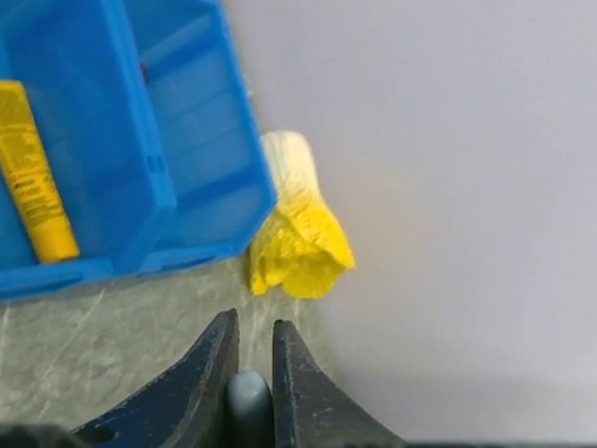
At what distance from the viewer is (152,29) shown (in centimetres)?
55.1

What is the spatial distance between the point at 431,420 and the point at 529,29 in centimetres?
48.7

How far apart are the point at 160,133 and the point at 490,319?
1.446 feet

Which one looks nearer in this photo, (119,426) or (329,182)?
(119,426)

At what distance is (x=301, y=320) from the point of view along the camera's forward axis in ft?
2.403

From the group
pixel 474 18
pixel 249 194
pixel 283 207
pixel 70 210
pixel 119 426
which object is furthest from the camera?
pixel 474 18

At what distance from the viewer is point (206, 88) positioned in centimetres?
56.5

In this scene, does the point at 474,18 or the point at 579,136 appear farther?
the point at 474,18

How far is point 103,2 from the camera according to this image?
1.369 ft

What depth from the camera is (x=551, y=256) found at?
2.199ft

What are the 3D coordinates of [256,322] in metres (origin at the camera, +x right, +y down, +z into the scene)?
(-0.047, 0.111, 0.652)

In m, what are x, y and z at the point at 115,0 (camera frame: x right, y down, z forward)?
(-0.133, -0.161, 0.427)

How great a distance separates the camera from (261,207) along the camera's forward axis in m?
0.541

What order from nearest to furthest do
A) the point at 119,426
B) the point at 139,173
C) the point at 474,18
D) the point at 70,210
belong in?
the point at 119,426, the point at 139,173, the point at 70,210, the point at 474,18

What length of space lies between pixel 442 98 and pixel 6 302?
1.766ft

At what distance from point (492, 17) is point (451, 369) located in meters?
0.425

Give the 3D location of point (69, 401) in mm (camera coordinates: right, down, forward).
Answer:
(-171, 132, 421)

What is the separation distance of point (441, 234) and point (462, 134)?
0.403ft

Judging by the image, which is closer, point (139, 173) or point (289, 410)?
point (289, 410)

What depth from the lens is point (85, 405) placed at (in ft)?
1.414

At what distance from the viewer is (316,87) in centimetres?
80.2

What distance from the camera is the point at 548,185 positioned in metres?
0.670

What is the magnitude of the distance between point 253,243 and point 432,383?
0.301m
